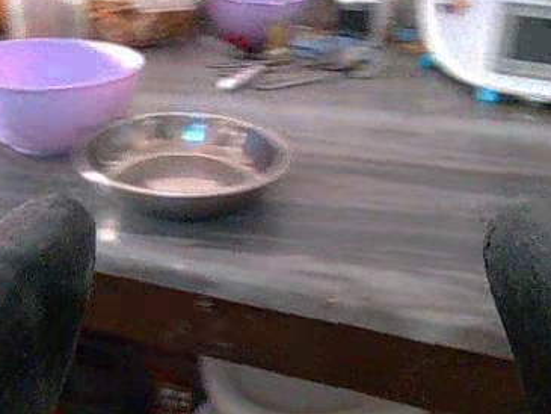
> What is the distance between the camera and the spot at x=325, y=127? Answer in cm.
49.1 centimetres
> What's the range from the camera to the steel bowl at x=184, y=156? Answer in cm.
41.3 centimetres
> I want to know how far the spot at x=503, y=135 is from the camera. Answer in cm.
51.6 centimetres
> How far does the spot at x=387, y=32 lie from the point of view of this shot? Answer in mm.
725 millimetres
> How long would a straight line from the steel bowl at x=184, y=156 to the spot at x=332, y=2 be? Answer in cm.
38.2 centimetres
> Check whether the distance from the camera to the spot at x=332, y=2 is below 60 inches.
yep
